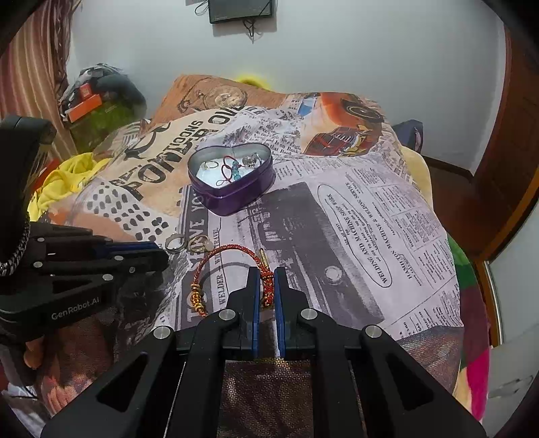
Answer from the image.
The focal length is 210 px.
Q1. I need the width of the purple tin. [mm]
A1. I'd say 90 mm.

Q2. Which sits further from the lens, the jewelry at x=266, y=292 or the purple tin?
A2. The purple tin is the farther one.

